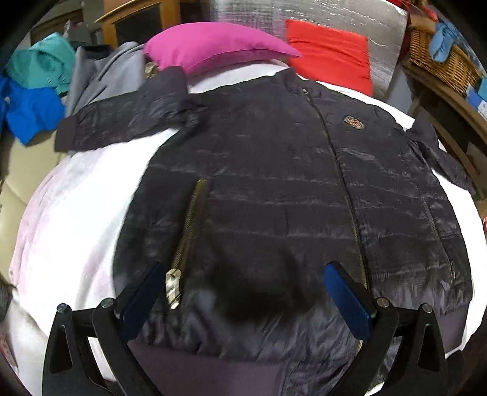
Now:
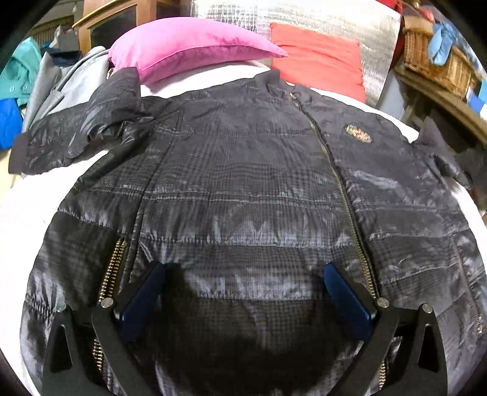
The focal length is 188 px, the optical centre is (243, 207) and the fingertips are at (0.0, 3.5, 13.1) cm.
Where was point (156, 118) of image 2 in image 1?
[209, 109]
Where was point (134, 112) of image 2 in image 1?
[194, 103]
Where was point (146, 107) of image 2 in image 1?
[200, 100]
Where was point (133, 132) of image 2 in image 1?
[197, 118]
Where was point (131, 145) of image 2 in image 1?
[198, 126]
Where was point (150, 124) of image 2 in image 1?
[207, 113]
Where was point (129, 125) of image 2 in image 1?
[192, 112]
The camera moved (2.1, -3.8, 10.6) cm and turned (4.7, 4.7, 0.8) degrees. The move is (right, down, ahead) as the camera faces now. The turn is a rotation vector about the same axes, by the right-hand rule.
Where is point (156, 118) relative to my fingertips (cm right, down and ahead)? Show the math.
Same point in image 1: (209, 109)
Lens distortion: too large to triangulate
Depth ≈ 20.2 cm
Right of the camera ≈ -11.1 cm
Down from the camera ≈ -11.3 cm
From the fingertips = (right, down, depth) − fingertips = (-11.1, -11.3, 20.2) − (0.0, 3.5, 13.1) = (-11.1, -14.8, 7.1) cm
Between the fingers? no
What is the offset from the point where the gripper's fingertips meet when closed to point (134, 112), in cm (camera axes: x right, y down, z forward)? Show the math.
Same point in image 1: (194, 103)
Lens distortion: too large to triangulate
Depth ≈ 18.3 cm
Right of the camera ≈ -13.6 cm
Down from the camera ≈ -11.9 cm
From the fingertips = (right, down, depth) − fingertips = (-13.6, -11.9, 18.3) − (0.0, 3.5, 13.1) = (-13.6, -15.4, 5.2) cm
Between the fingers? no
